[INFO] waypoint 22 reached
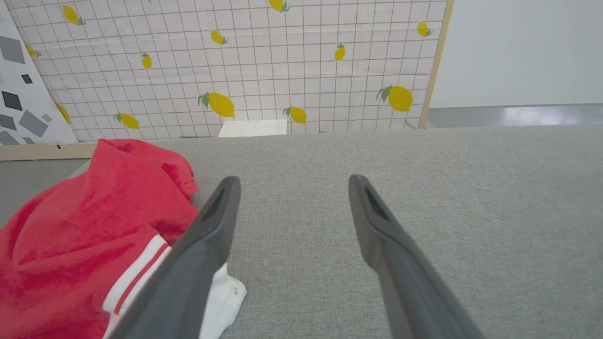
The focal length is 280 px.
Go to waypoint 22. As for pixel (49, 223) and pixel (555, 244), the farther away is pixel (555, 244).
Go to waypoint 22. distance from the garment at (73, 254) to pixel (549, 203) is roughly 18 inches
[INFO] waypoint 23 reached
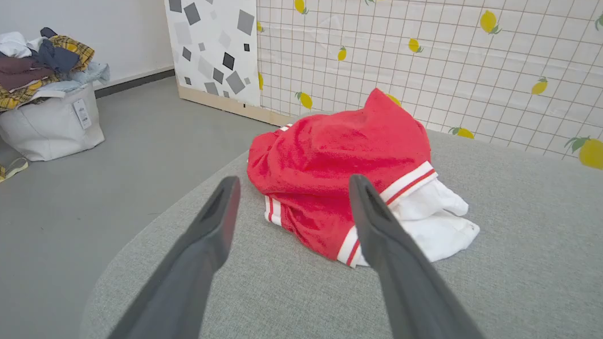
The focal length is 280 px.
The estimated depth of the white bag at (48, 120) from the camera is 37 inches.
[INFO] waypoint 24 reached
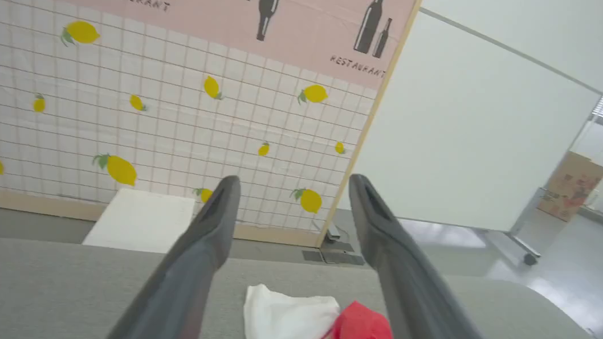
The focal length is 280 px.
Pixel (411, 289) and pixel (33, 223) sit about 42 inches from each other.
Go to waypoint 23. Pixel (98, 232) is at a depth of 31 inches.
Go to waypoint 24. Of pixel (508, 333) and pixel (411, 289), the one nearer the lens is pixel (411, 289).
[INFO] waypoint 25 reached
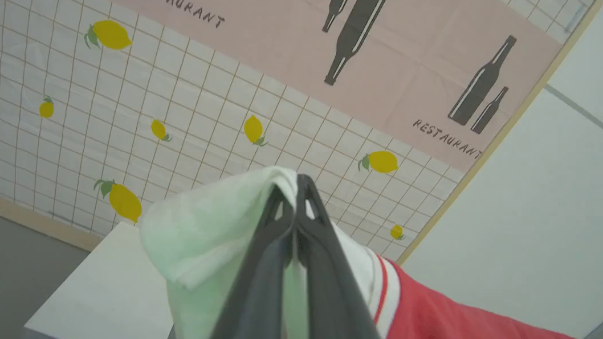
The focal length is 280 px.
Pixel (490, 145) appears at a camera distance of 25 inches.
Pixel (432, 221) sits 28 inches from the camera.
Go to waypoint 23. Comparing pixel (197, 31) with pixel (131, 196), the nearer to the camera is pixel (131, 196).
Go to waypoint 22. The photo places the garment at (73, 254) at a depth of 8 inches.
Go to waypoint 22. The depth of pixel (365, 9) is 31 inches.
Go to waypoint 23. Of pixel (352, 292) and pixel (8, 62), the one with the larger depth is pixel (8, 62).
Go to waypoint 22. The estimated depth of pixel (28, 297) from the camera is 8 inches.
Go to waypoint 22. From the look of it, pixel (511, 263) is 10 inches from the camera.
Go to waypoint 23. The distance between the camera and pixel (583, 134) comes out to 32 inches.
